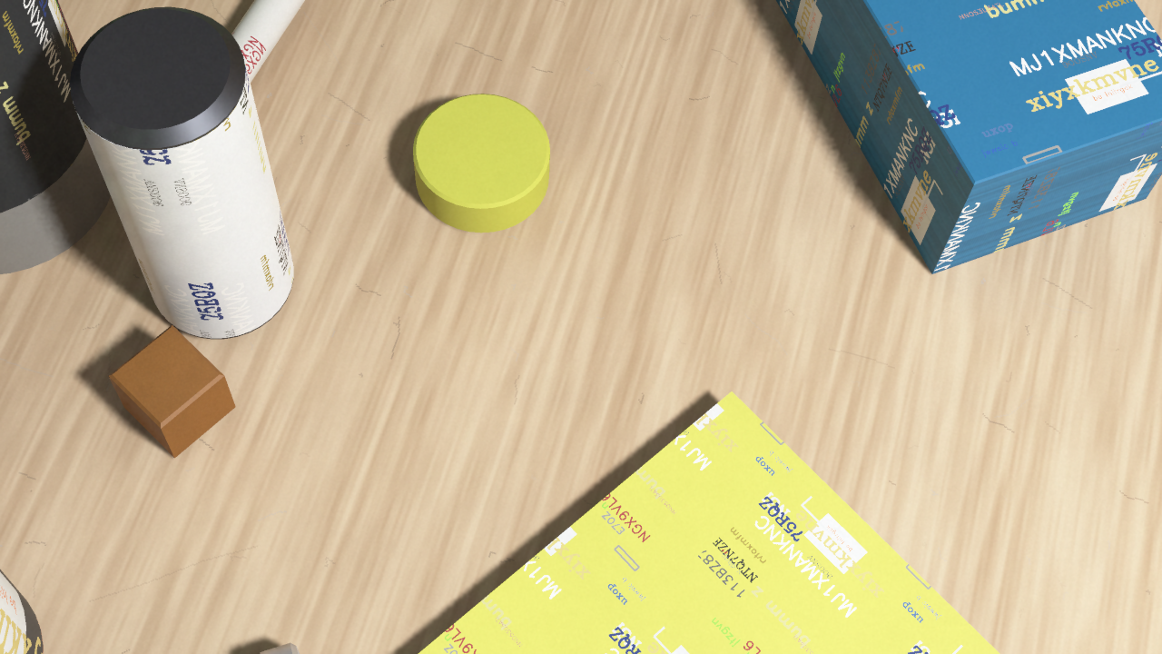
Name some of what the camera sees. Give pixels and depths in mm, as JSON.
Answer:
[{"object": "can", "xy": [186, 167], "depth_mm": 500}]

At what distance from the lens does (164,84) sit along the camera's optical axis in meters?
0.49

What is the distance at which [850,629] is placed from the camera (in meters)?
0.55

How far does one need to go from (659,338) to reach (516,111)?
0.10 meters

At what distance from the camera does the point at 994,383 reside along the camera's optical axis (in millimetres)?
608

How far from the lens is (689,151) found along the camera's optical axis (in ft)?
2.13

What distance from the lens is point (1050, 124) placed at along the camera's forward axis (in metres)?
0.58

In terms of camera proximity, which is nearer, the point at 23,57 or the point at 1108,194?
the point at 23,57

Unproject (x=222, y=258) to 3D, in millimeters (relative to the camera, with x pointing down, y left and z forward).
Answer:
(-23, 121, 551)

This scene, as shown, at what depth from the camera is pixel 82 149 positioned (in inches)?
23.35

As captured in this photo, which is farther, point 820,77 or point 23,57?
point 820,77

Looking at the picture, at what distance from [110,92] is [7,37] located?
5.4cm

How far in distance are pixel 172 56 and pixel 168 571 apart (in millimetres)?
179

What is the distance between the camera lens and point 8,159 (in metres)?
0.56

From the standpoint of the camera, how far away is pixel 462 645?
54.0 centimetres

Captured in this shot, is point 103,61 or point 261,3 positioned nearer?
point 103,61

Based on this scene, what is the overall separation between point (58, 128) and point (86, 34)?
0.11 m

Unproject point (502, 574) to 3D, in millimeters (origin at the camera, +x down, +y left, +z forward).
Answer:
(86, 27, 567)
